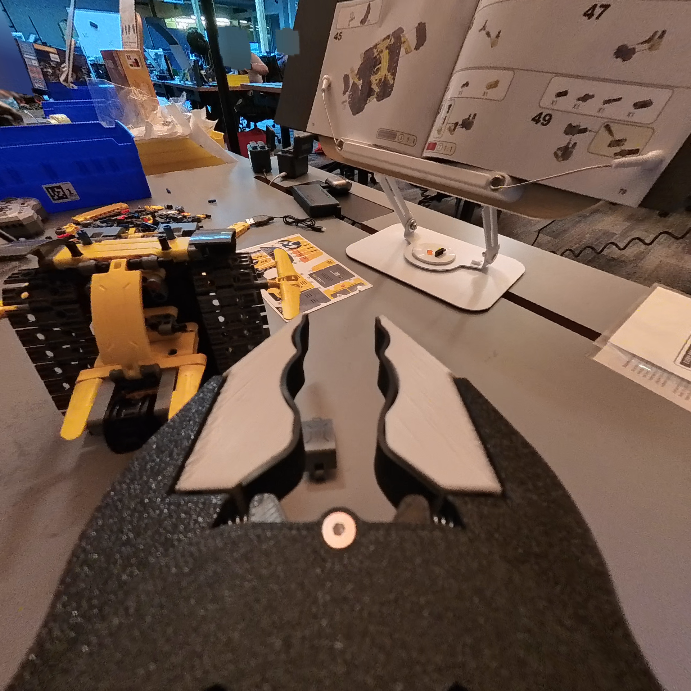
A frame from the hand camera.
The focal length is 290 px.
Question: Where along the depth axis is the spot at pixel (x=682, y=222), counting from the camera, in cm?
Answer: From where the picture was taken, the spot at pixel (x=682, y=222) is about 250 centimeters away.

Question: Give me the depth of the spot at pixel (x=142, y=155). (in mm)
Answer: The depth of the spot at pixel (x=142, y=155) is 719 millimeters.

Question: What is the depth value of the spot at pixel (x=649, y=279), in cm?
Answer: The spot at pixel (x=649, y=279) appears at a camera distance of 181 centimeters.

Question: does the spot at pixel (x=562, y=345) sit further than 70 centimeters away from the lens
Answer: No

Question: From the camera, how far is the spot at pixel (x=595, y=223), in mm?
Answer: The range from the camera to the spot at pixel (x=595, y=223) is 2450 millimeters.

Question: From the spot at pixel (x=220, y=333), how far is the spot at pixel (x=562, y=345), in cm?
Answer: Going straight from the spot at pixel (x=220, y=333) to the spot at pixel (x=562, y=345) covers 33 centimeters.

